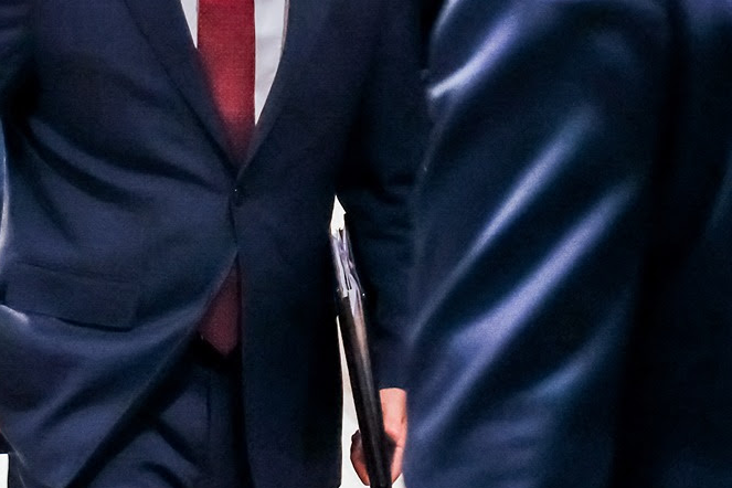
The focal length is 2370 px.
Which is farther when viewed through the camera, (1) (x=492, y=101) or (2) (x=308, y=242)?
(2) (x=308, y=242)

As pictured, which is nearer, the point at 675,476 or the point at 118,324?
the point at 675,476

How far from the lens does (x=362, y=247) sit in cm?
348

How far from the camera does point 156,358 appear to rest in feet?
10.7

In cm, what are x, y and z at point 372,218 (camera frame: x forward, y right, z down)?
(346, 1, -4)

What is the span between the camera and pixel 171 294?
10.8 feet

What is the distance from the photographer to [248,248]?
10.8 ft

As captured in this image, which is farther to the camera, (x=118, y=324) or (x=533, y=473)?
(x=118, y=324)

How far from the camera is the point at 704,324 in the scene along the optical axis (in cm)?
158

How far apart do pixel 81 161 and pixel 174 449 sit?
424 mm

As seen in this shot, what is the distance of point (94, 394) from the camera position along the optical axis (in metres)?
3.29

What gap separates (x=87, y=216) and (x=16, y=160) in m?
0.20

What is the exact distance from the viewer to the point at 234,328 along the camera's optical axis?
131 inches

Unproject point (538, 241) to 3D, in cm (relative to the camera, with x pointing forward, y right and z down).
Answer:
(153, 11, 0)

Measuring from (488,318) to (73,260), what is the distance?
6.02 feet

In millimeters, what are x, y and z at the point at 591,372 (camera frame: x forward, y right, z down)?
(1534, 145, 82)

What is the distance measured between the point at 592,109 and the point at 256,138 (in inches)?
71.4

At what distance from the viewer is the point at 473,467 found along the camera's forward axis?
5.03 ft

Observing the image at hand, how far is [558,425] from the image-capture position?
153 centimetres

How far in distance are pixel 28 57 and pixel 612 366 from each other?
75.4 inches

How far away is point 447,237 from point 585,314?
11cm
